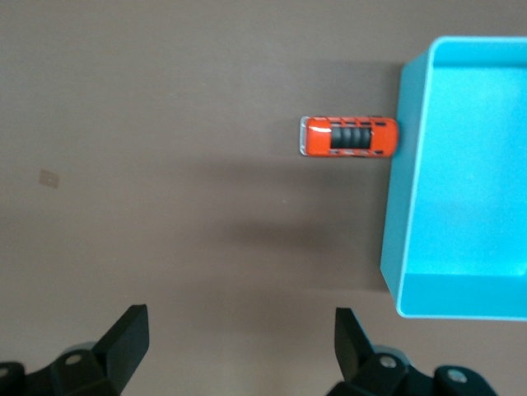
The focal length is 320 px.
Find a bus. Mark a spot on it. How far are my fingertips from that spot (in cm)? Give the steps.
Where the fingertips would meet: pixel (244, 315), depth ≈ 16.4 cm
Bus: pixel (350, 137), depth ≈ 38.6 cm
Forward = object depth - fingertip depth = 38.6 - 16.4 = 22.2 cm
Right of the fingertips ≈ 11.4 cm
Down from the fingertips ≈ -13.5 cm
Total distance = √(forward² + right² + down²) = √(22.2² + 11.4² + (-13.5)²) = 28.4 cm
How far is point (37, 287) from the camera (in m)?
0.52
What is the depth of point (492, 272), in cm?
48.3
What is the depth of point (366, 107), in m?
0.43
